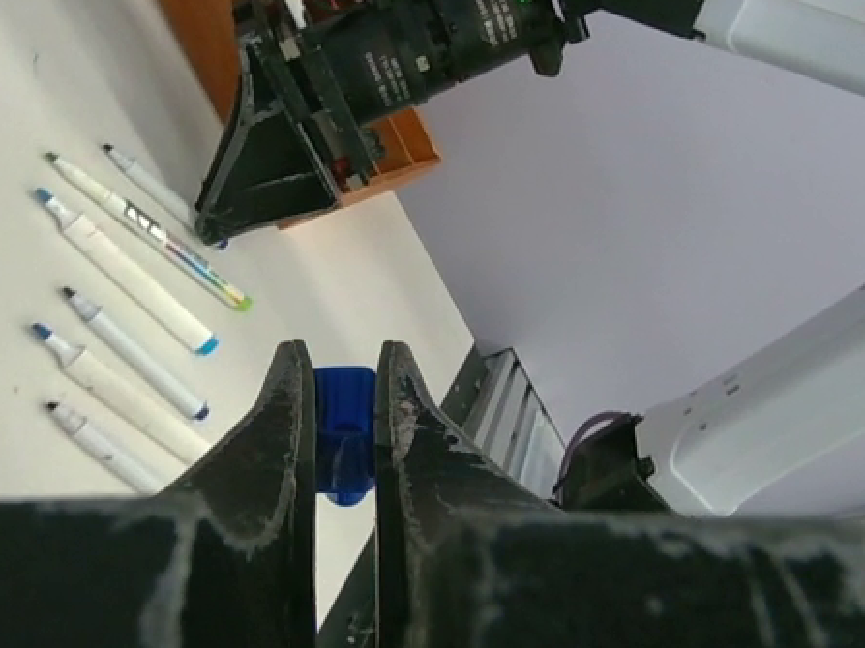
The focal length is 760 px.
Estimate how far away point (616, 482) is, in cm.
44.1
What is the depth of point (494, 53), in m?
0.361
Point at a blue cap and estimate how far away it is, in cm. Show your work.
Location: (347, 451)
Endpoints: (345, 366), (345, 505)
Size in the image = 505 - 366 = 139 px
Physical size ≈ 2.5 cm
Depth = focal length * physical size / size in the image = 760 * 2.5 / 139 = 13.7 cm
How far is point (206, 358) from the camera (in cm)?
37.7
